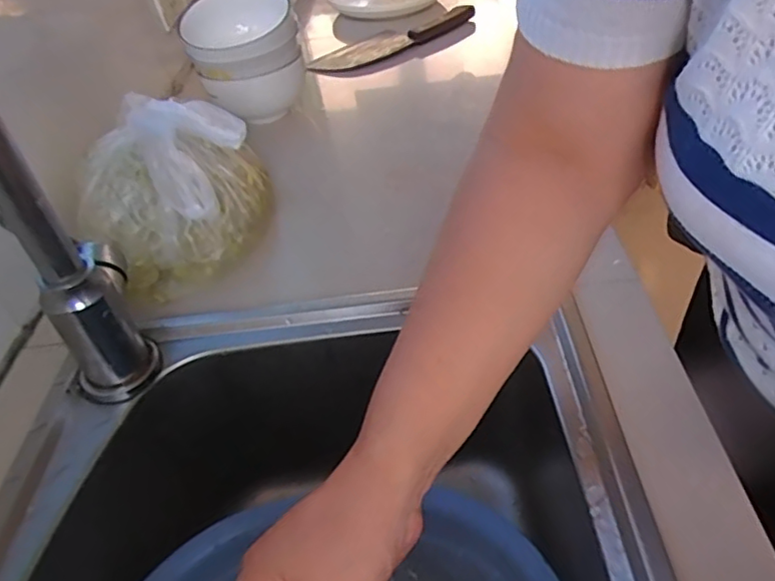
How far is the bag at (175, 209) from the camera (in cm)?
49.3
